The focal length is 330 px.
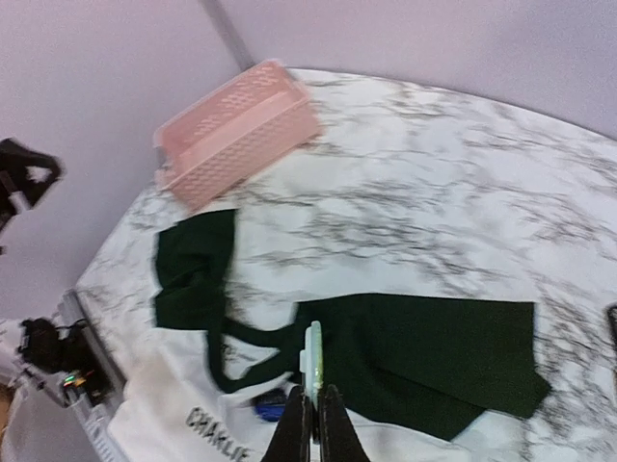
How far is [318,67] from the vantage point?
675 millimetres

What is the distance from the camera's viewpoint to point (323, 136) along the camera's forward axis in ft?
1.810

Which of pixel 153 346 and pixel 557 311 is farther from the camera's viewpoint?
pixel 153 346

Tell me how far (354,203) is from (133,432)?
483 millimetres

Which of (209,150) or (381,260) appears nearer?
(381,260)

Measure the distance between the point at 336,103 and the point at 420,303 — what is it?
0.404 metres

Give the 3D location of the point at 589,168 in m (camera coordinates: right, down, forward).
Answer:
(0.398, -0.087, 0.346)

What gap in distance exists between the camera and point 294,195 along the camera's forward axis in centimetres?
50.4

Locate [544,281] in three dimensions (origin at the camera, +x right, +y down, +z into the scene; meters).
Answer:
(0.269, 0.060, 0.309)

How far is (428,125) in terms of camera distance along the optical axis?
484 mm

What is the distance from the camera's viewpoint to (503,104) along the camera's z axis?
45.4cm

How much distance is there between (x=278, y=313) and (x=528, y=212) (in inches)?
13.76

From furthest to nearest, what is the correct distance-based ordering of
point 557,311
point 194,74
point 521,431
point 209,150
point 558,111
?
point 194,74
point 209,150
point 558,111
point 557,311
point 521,431

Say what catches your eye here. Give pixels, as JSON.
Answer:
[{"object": "pink basket", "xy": [236, 130]}, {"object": "brooch", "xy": [312, 358]}]

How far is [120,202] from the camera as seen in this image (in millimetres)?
670

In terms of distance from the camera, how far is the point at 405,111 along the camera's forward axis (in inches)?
20.38

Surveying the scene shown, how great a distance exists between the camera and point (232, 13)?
65.2cm

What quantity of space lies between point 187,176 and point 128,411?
1.281 ft
